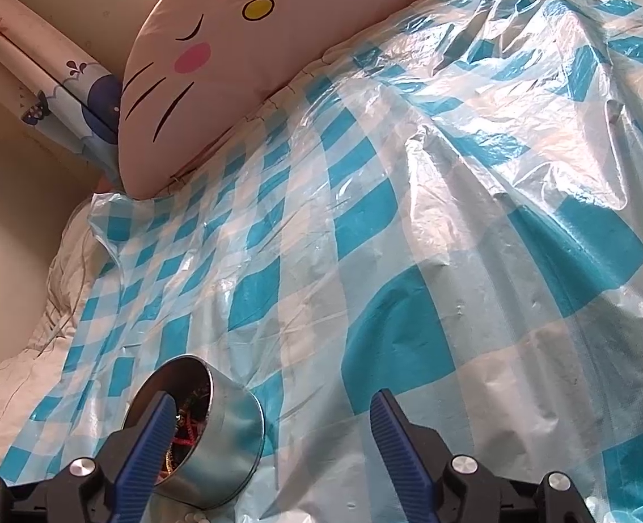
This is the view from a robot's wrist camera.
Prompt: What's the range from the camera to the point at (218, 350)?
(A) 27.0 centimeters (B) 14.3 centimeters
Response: (A)

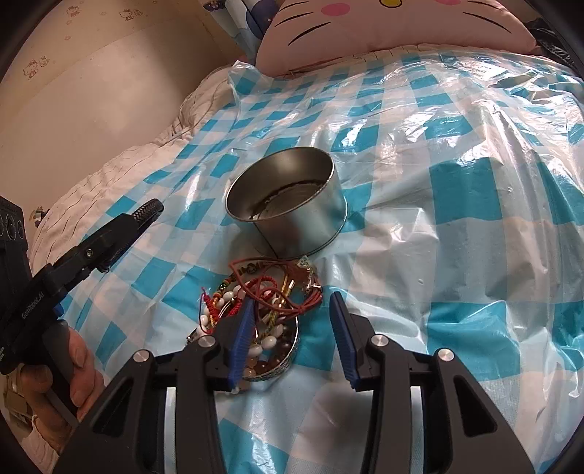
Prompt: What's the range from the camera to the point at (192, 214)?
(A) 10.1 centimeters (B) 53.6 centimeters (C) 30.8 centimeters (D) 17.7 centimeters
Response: (C)

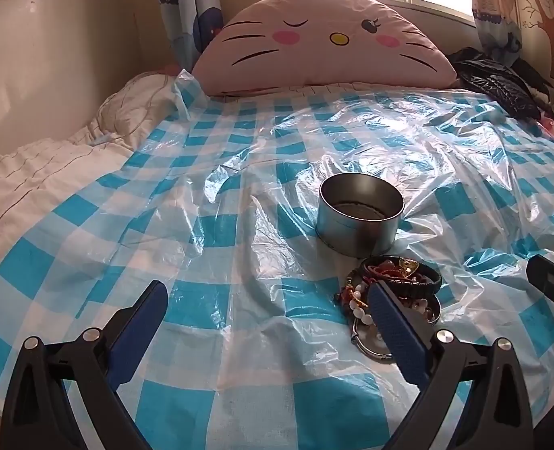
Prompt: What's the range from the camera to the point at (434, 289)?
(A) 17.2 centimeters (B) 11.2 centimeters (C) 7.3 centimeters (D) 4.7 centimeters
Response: (A)

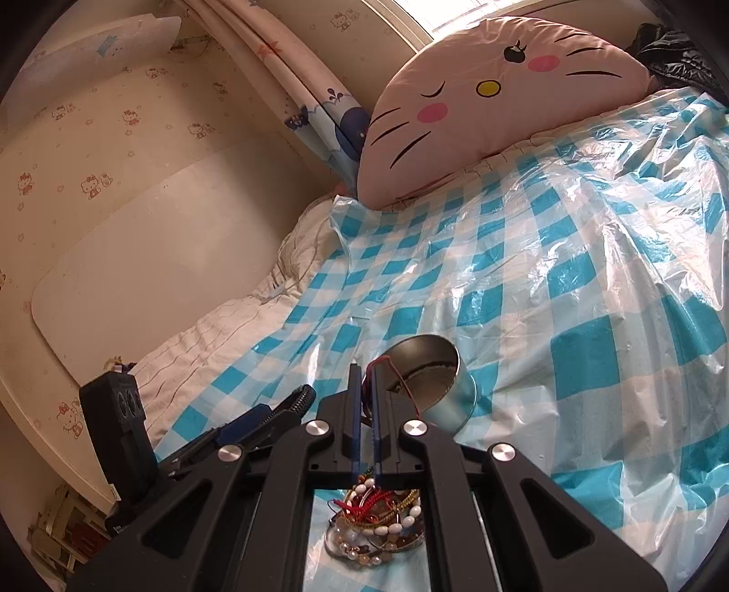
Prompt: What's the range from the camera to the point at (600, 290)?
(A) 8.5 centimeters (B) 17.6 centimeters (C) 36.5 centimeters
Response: (B)

